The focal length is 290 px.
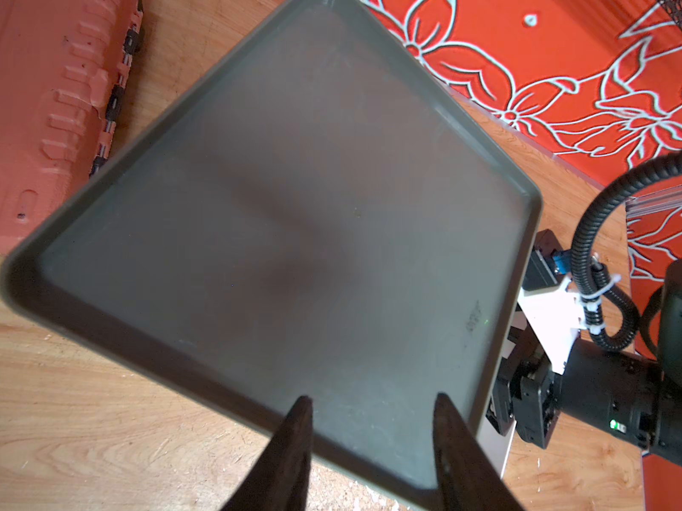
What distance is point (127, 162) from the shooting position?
0.12m

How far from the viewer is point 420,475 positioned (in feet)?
0.45

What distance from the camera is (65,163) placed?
243 millimetres

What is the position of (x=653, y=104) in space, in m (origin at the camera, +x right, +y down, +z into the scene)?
(0.533, -0.242, 0.425)

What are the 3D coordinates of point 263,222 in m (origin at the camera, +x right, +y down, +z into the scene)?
(-0.034, -0.015, 0.135)

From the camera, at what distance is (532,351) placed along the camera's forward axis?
0.20 meters

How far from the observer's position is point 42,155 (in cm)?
23.8

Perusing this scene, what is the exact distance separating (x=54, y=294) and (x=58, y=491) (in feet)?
0.85

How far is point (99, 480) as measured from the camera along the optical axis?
268 millimetres

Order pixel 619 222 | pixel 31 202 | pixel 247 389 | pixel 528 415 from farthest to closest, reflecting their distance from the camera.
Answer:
pixel 619 222 > pixel 31 202 > pixel 528 415 > pixel 247 389

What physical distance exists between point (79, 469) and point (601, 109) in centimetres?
82.0

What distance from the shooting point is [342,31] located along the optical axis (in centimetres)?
16.3

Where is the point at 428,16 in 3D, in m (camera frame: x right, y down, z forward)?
(0.131, -0.334, 0.406)

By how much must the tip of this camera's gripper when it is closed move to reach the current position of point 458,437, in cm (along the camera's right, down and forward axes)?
(2.0, -0.3, -2.3)

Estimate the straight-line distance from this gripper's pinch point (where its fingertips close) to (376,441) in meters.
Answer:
0.05

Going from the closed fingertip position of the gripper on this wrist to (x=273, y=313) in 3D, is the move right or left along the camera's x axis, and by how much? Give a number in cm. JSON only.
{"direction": "left", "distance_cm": 3.9}

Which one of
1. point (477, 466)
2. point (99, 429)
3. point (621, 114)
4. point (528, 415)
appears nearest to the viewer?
point (477, 466)

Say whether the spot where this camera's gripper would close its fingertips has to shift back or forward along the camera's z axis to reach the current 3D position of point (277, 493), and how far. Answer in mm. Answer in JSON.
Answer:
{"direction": "back", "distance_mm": 30}

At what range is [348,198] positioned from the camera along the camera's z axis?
0.495 ft

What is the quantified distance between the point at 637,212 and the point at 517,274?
804 millimetres

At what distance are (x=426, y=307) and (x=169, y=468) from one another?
0.28 meters

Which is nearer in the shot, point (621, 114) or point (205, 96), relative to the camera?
point (205, 96)

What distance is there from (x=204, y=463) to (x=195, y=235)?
0.26 metres

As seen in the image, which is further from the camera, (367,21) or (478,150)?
(478,150)

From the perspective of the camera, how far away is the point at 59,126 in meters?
0.24

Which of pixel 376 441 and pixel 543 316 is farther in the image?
pixel 543 316

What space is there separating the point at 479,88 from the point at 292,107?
48.7 cm
